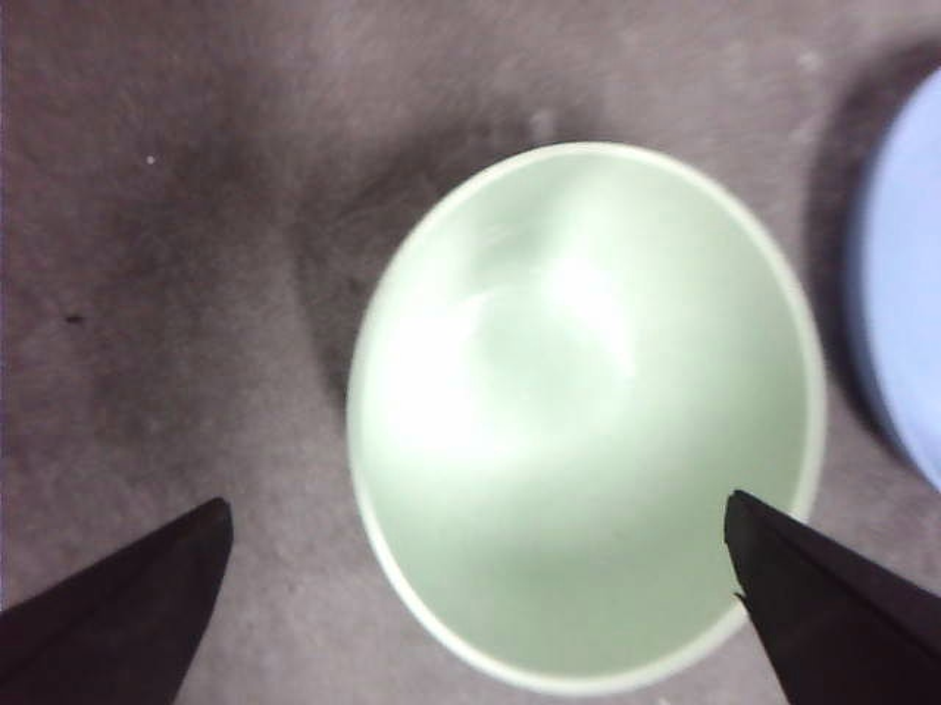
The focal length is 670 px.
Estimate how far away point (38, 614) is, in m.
0.08
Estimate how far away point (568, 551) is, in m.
0.21
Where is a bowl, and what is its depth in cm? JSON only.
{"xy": [587, 410], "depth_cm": 22.5}
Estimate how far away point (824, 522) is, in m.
0.27
